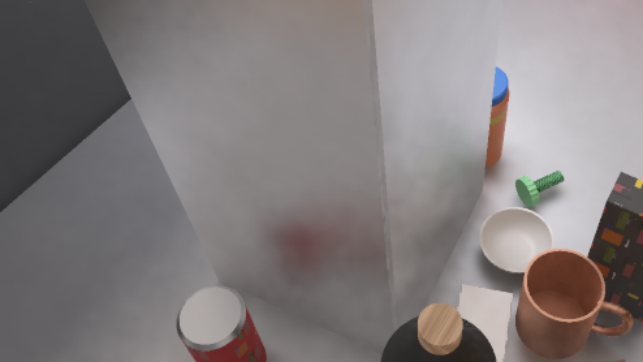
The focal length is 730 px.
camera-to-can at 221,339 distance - 70.6 cm
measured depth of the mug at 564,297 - 80.8 cm
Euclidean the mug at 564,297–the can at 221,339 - 37.9 cm
